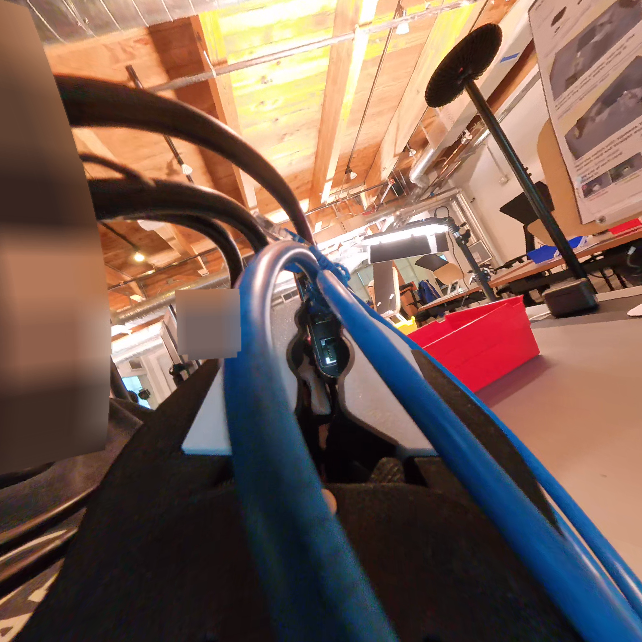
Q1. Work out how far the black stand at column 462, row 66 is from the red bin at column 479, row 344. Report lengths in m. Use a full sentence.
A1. The real-world distance between the black stand at column 462, row 66 and the red bin at column 479, row 344 is approximately 1.788 m.

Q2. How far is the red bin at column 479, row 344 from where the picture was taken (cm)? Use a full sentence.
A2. The estimated depth of the red bin at column 479, row 344 from the camera is 42.6 cm.

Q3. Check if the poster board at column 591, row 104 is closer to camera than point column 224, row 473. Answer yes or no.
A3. no

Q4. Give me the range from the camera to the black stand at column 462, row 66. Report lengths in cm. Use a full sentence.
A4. The camera is separated from the black stand at column 462, row 66 by 143.2 cm.

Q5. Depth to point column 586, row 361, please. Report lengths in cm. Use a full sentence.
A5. The distance between the lens and point column 586, row 361 is 36.5 cm.

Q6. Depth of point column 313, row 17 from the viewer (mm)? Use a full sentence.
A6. Point column 313, row 17 sits 2330 mm from the camera.

